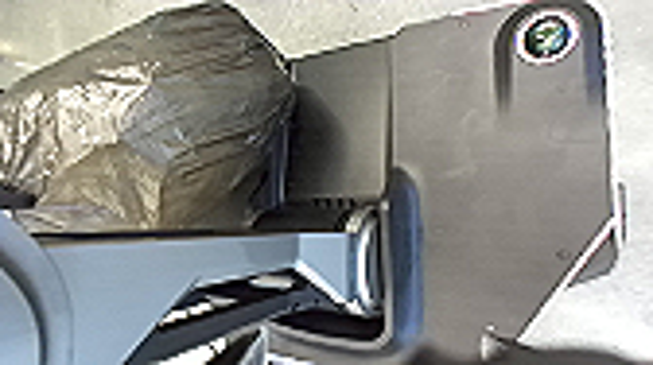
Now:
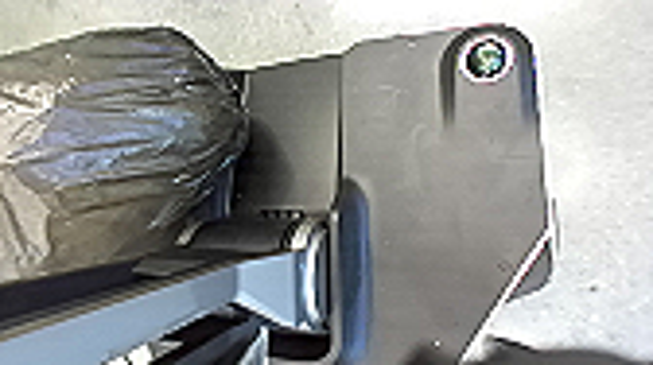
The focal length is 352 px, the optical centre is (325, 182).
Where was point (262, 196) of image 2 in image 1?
[312, 184]
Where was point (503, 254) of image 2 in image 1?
[562, 242]
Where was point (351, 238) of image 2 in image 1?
[403, 227]
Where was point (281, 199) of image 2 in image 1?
[332, 188]
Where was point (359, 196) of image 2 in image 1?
[409, 184]
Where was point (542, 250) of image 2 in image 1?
[607, 235]
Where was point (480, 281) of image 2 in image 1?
[536, 270]
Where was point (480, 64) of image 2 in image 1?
[539, 43]
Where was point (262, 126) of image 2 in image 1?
[312, 115]
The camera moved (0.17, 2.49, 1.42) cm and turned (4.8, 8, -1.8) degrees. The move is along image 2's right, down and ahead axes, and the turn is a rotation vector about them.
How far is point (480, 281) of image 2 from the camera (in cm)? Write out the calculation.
Same point in image 1: (536, 270)
Lens distortion: small
Corrected for the turn = (536, 270) rotated by (-4.8, -8, 1.8) degrees = (475, 300)
Parallax in y = 300 - 281 = 19 px
Pixels from centre = 300 - 182 = 118 px
Depth = (focal length * move down - pixels from centre * move ahead) / parallax = (352 * 2.49 - 118 * 1.42) / 19 = (876.48 - 167.56) / 19 = 708.92 / 19 = 37.3 cm
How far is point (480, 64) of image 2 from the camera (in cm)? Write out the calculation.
Same point in image 1: (539, 43)
Lens distortion: small
Corrected for the turn = (539, 43) rotated by (-4.8, -8, 1.8) degrees = (475, 90)
Parallax in y = 90 - 64 = 26 px
Pixels from centre = 90 - 182 = -92 px
Depth = (focal length * move down - pixels from centre * move ahead) / parallax = (352 * 2.49 - (-92) * 1.42) / 26 = (876.48 - (-130.64)) / 26 = 1007.12 / 26 = 38.7 cm
